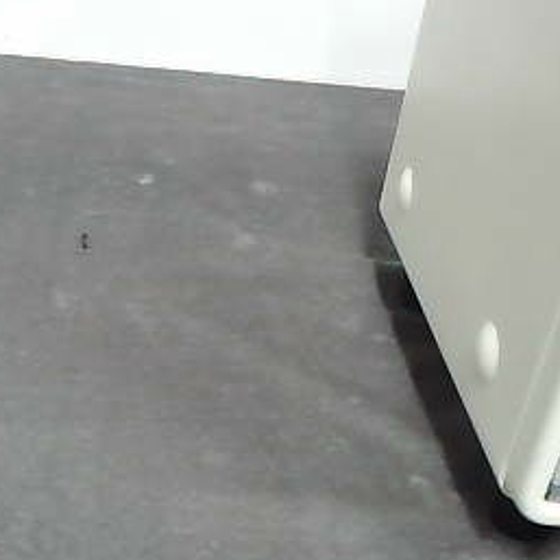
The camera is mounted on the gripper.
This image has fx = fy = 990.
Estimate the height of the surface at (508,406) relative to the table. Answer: 51 mm
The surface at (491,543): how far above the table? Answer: 0 mm
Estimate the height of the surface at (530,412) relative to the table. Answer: 58 mm
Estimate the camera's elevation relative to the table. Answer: 211 mm
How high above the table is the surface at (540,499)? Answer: 34 mm
